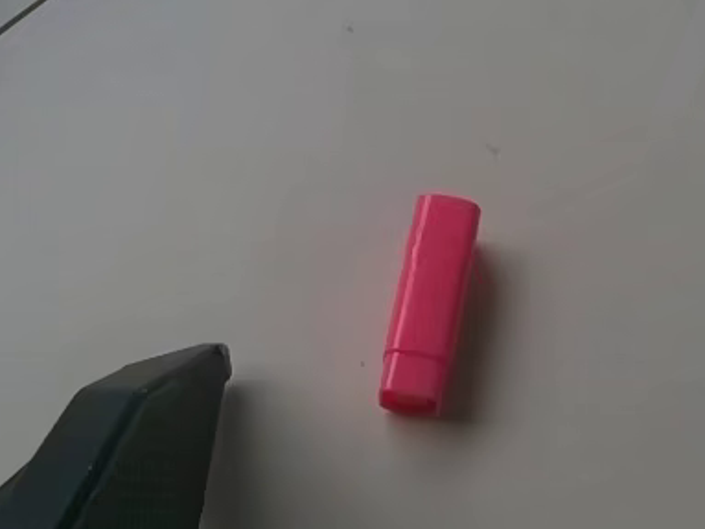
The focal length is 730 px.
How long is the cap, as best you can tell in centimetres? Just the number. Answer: 3.2
